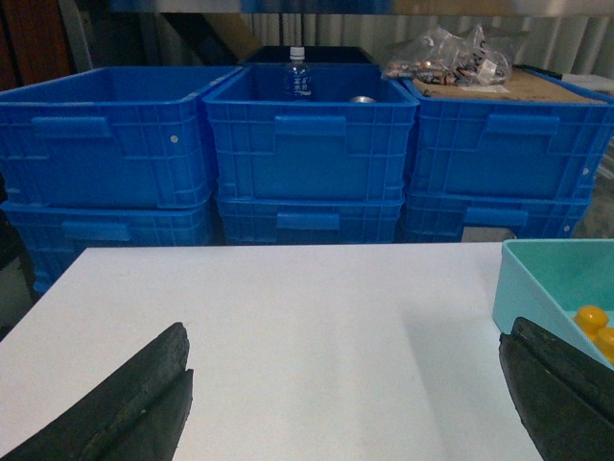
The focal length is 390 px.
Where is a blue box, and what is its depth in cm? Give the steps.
Pixel: (329, 148)
Edge pixels: (214, 133), (408, 133)
Size in pixels = 408 − 214 = 194 px
Actual size ≈ 28.9 cm
Distance = focal length × actual size ÷ size in pixels = 390 × 28.9 ÷ 194 = 58.1 cm
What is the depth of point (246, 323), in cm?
46.3
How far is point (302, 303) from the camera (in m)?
0.495
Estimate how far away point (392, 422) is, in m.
0.347
